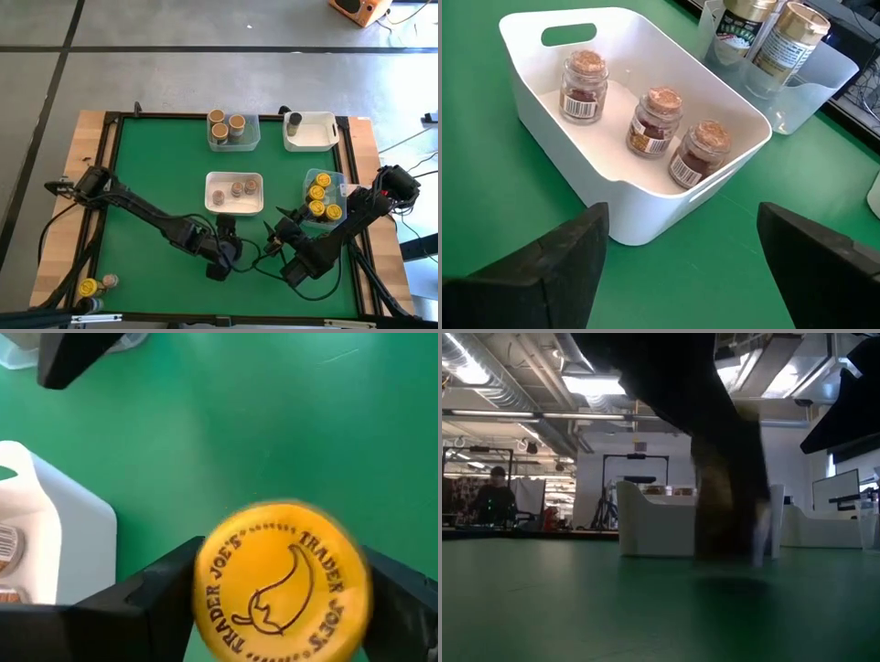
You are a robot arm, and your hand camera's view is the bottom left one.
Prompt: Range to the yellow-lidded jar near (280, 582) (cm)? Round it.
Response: 7 centimetres

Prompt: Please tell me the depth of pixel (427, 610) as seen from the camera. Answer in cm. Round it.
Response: 5 centimetres

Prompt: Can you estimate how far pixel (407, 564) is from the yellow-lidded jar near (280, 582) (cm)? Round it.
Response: 12 centimetres

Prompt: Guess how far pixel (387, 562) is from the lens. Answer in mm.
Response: 77 millimetres

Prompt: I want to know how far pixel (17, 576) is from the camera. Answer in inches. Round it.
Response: 9 inches

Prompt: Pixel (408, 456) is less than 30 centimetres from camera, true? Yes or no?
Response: Yes

